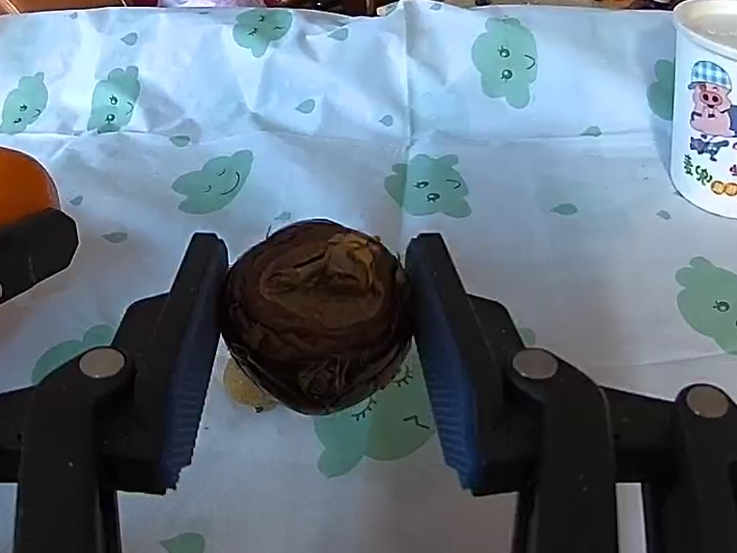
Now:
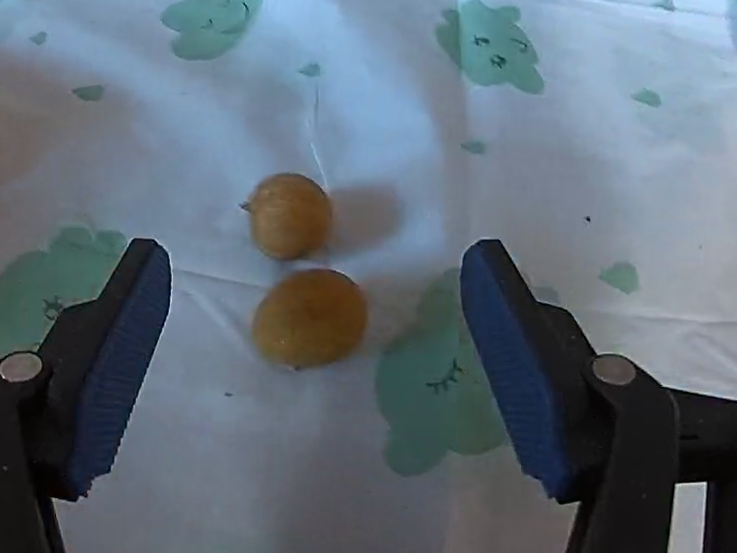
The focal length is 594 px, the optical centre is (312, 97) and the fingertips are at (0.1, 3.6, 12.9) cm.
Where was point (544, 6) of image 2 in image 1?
[481, 151]
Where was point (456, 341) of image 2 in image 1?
[376, 384]
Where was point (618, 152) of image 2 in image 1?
[531, 256]
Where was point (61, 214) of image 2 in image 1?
[90, 317]
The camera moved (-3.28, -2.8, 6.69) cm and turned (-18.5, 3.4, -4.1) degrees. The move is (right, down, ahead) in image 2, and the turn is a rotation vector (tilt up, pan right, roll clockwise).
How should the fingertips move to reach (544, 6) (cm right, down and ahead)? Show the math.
Same point in image 1: (481, 151)
Lens distortion: too large to triangulate
Depth by eye ≈ 27.3 cm
Right of the camera ≈ 11.4 cm
Down from the camera ≈ -4.5 cm
From the fingertips = (right, down, depth) - fingertips = (11.4, -4.5, 27.3) - (0.1, 3.6, 12.9) = (11.3, -8.1, 14.4) cm
Between the fingers? no
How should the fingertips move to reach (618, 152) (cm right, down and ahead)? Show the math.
Same point in image 1: (531, 256)
Lens distortion: too large to triangulate
Depth by eye ≈ 20.1 cm
Right of the camera ≈ 11.5 cm
Down from the camera ≈ 2.1 cm
From the fingertips = (right, down, depth) - fingertips = (11.5, 2.1, 20.1) - (0.1, 3.6, 12.9) = (11.4, -1.5, 7.2) cm
Between the fingers? no
